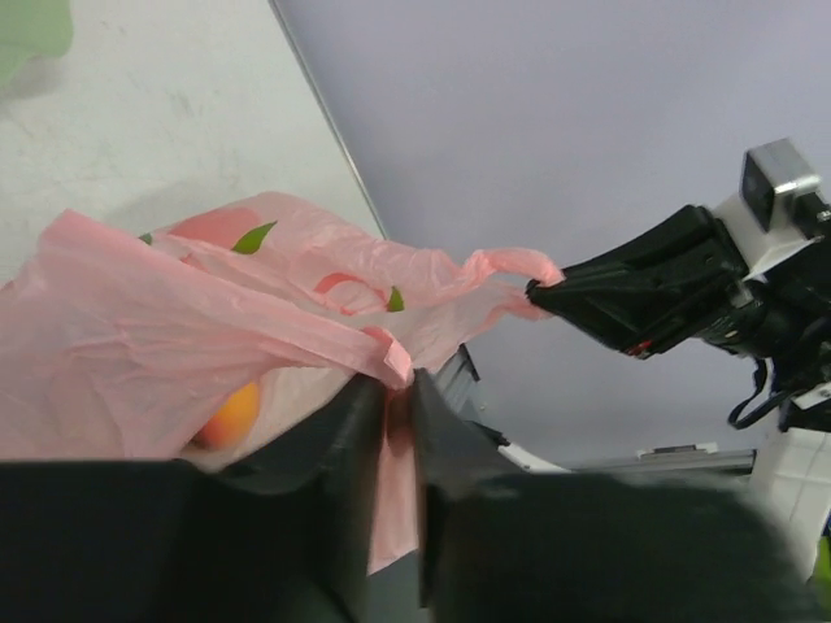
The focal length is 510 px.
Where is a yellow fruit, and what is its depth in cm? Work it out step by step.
Position in the image: (226, 428)
Edges: (209, 448), (258, 392)
Apparent size = √((258 − 209)² + (448 − 392)²) = 74 px
Actual size ≈ 5.8 cm
Depth = focal length × actual size / apparent size = 510 × 5.8 / 74 = 40.0 cm
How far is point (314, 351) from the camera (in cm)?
14.1
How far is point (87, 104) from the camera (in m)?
0.440
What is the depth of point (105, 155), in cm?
44.4
